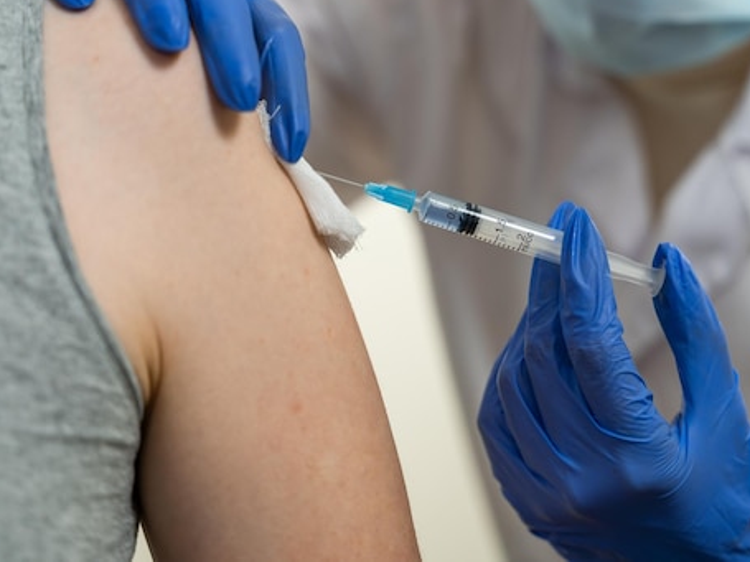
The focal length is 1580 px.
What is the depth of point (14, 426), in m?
0.456
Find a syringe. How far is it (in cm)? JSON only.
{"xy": [498, 228], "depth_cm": 59.4}
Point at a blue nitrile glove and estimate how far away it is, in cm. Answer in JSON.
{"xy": [213, 7], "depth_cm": 53.4}
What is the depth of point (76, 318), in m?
0.461
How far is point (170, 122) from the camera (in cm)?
49.5
